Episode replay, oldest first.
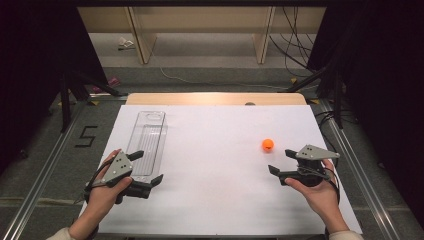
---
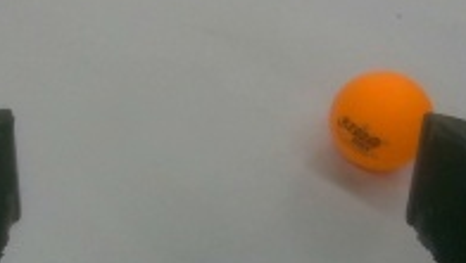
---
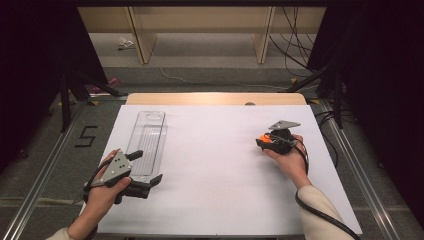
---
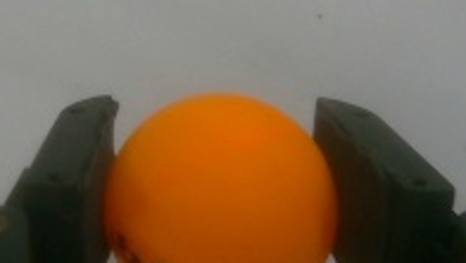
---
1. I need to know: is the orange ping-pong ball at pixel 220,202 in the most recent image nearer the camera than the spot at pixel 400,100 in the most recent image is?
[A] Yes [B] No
[A]
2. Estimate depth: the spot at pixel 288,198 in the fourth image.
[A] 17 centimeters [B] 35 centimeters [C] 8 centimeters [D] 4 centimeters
[C]
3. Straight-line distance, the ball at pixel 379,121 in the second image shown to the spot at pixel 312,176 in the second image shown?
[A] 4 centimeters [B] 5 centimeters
[A]
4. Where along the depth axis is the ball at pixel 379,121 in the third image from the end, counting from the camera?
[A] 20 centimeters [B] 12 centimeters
[A]
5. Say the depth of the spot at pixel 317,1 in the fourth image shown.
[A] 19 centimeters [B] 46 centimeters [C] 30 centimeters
[A]
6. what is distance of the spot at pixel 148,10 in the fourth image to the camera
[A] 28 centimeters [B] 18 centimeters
[B]
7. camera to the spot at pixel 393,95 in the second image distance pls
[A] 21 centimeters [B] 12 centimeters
[A]
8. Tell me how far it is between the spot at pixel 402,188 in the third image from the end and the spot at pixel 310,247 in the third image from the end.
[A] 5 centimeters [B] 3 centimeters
[A]
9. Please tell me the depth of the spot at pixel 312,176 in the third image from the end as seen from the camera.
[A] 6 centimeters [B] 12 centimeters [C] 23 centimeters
[C]
